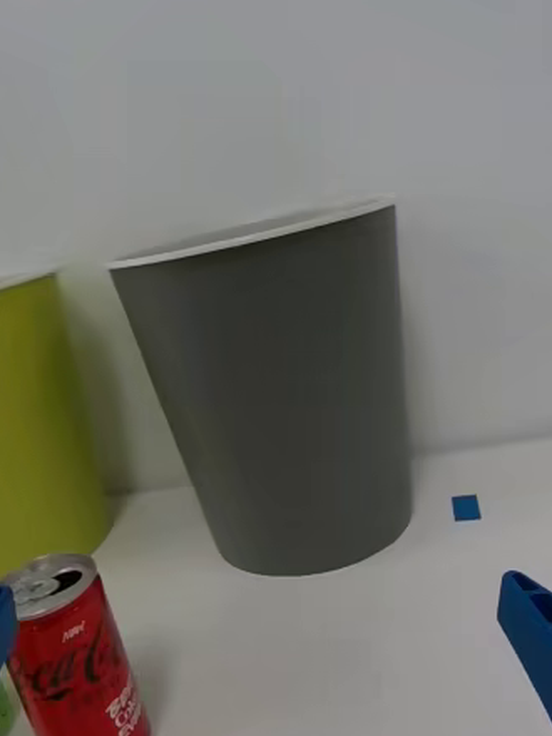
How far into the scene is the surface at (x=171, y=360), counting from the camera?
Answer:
approximately 41.0cm
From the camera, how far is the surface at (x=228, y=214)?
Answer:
approximately 56.0cm
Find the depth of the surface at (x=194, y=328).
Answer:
approximately 39.0cm
